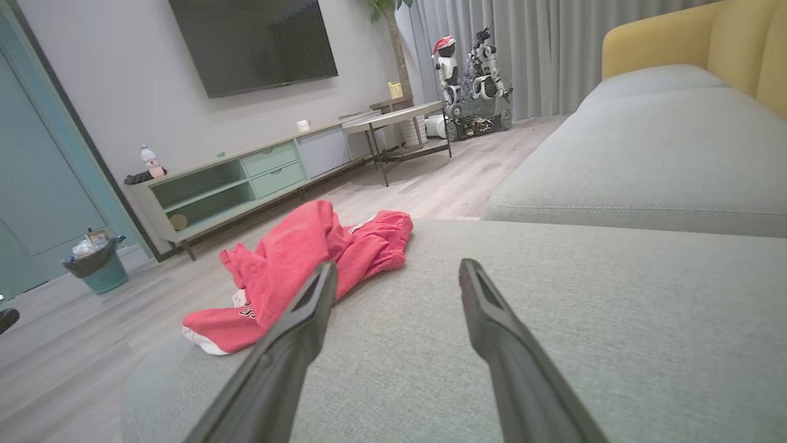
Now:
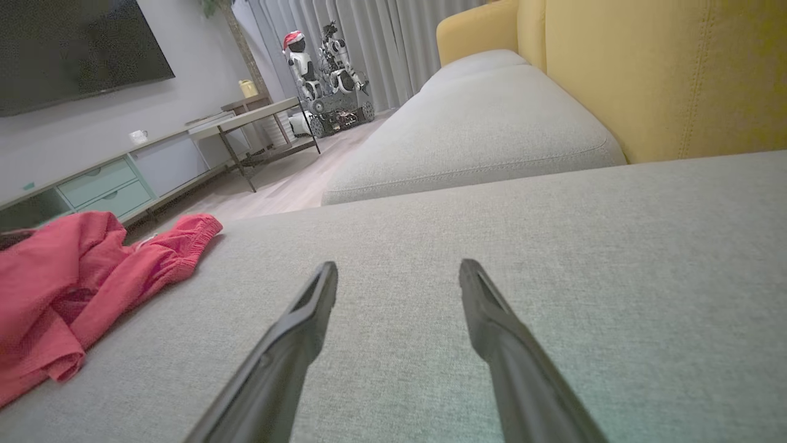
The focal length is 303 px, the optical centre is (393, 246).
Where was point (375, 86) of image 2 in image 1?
[518, 94]
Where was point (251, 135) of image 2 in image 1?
[389, 132]
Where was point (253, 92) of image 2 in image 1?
[399, 94]
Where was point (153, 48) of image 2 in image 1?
[326, 49]
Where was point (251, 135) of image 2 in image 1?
[390, 132]
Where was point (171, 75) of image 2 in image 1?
[335, 73]
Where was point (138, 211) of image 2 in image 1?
[292, 188]
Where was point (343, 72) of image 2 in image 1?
[488, 79]
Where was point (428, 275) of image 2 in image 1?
[705, 338]
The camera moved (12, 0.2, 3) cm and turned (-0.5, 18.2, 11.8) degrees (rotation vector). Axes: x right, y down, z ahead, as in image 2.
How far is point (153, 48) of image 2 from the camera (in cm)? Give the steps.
Match in image 1: (326, 49)
Lens distortion: too large to triangulate
Depth by eye ≈ 225.6 cm
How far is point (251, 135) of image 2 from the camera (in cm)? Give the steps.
Match in image 1: (390, 132)
Lens distortion: small
Without the rotation = (390, 132) rotated by (0.5, -18.2, -11.8) degrees = (264, 135)
Disparity in x = 264 − 251 = 13 px
Pixels from centre = 264 − 393 = -129 px
Depth = (focal length × move right − pixels from centre × move ahead) / disparity = (303 × 12 − (-129) × 3) / 13 = (3636 − (-387)) / 13 = 4023 / 13 = 309.5 cm
